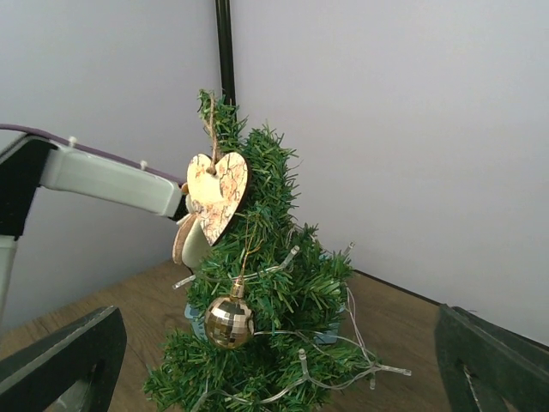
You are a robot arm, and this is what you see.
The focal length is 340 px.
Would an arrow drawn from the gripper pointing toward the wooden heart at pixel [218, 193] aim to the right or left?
left

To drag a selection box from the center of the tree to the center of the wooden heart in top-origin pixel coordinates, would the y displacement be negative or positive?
negative

